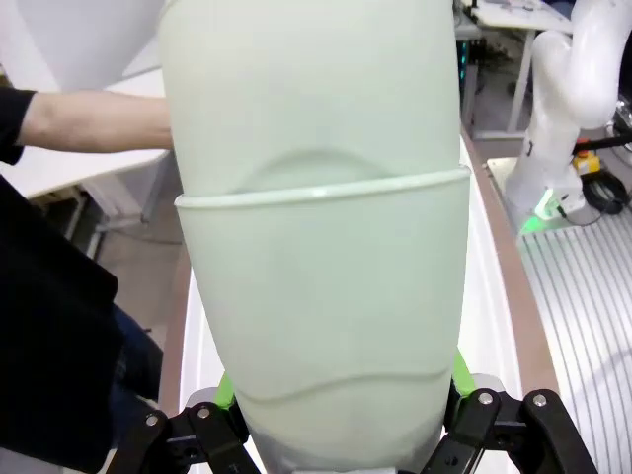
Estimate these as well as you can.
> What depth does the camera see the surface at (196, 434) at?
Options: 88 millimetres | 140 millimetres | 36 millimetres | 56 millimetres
88 millimetres
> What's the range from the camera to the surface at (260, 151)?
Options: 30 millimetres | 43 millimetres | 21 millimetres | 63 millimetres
63 millimetres
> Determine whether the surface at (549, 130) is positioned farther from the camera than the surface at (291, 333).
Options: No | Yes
Yes
